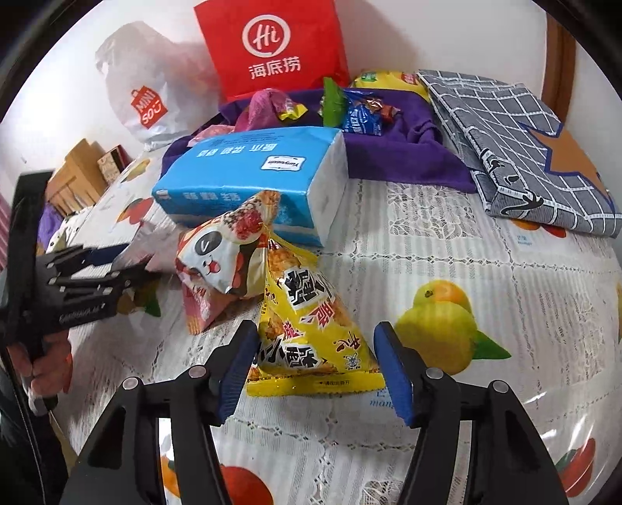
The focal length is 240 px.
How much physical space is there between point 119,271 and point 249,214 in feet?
0.421

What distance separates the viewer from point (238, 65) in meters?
0.296

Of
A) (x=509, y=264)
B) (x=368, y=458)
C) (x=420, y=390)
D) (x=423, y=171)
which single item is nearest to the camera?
(x=420, y=390)

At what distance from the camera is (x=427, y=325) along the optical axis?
125 millimetres

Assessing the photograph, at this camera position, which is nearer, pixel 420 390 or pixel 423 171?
pixel 420 390

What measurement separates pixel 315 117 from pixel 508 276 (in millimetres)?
314

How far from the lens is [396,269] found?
151 millimetres

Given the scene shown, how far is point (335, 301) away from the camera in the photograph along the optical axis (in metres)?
0.112

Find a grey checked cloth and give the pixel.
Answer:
[513, 144]

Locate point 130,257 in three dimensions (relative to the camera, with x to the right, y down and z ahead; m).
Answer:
(-0.167, -0.005, 0.170)

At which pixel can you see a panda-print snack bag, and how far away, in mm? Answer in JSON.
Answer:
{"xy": [221, 256], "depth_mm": 115}

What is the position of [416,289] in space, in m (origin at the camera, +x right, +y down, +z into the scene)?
(0.063, 0.016, 0.140)

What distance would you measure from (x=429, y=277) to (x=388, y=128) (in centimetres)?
20.2

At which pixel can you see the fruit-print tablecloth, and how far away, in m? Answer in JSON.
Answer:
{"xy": [448, 318], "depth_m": 0.125}

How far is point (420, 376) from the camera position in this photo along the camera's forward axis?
72 mm

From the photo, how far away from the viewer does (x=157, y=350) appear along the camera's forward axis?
5.41 inches

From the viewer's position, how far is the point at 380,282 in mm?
147

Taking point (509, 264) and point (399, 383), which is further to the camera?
point (509, 264)

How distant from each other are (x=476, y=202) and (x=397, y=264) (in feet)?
0.353

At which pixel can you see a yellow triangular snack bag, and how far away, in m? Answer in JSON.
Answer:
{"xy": [307, 326], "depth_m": 0.102}

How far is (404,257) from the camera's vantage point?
0.508 feet
